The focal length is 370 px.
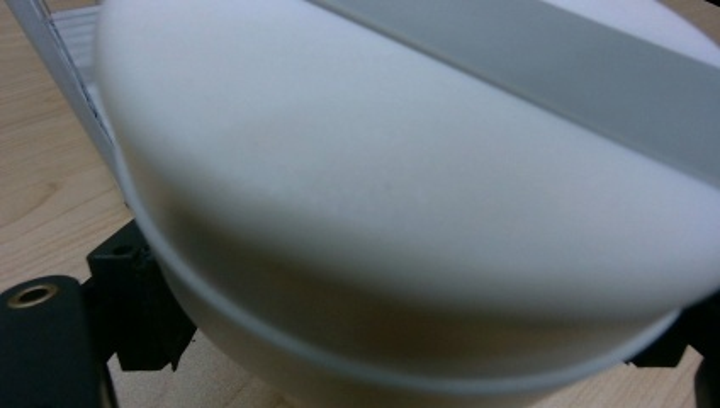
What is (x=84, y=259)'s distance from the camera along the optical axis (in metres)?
0.14

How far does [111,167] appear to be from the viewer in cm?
16.1

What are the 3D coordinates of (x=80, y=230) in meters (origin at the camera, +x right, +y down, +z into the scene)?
(-0.113, 0.010, 0.148)

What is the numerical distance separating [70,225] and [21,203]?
0.03m

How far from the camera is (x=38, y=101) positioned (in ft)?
0.61

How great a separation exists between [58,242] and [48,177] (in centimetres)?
3.6

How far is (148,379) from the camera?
0.12m

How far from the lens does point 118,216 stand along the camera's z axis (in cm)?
15.3

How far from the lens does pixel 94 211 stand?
15.4 centimetres

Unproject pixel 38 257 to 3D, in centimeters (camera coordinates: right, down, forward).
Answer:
(-12.3, 2.0, 13.9)

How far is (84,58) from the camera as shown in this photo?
0.639 feet

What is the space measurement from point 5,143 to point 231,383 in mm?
156

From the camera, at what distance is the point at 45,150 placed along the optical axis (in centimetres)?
16.9

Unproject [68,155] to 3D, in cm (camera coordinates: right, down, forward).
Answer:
(-13.5, -2.3, 16.9)

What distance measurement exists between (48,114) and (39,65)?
45 millimetres

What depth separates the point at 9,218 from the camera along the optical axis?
0.483 ft
